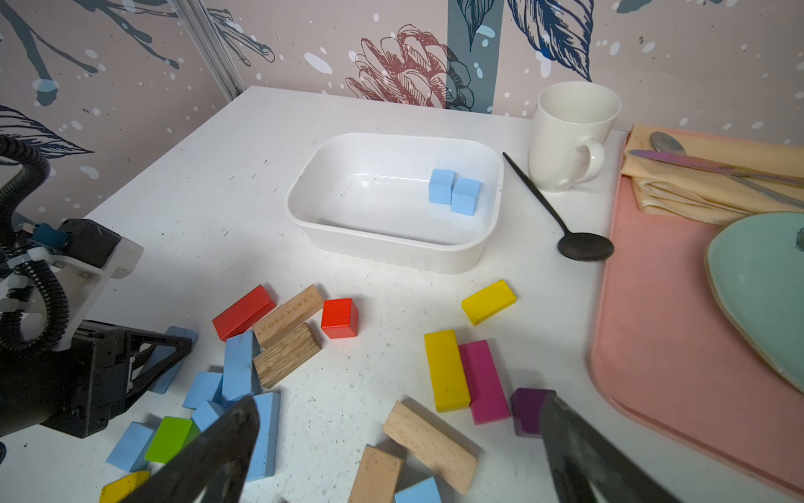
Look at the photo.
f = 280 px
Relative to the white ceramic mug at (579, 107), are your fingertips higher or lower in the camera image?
lower
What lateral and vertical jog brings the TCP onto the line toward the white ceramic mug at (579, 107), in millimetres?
211 mm to the right / 78 mm up
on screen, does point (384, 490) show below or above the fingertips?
below
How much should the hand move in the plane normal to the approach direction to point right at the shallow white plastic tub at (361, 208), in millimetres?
57 mm to the left / 43 mm down
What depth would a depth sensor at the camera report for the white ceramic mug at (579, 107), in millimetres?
about 337 mm
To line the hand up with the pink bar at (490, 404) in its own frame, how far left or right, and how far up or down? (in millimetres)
73 mm to the right / 123 mm down
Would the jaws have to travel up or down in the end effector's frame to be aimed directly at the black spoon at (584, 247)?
down
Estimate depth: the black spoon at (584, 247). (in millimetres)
about 302 mm
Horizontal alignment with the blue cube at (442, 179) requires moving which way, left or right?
right
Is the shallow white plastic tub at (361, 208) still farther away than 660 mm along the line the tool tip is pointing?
no
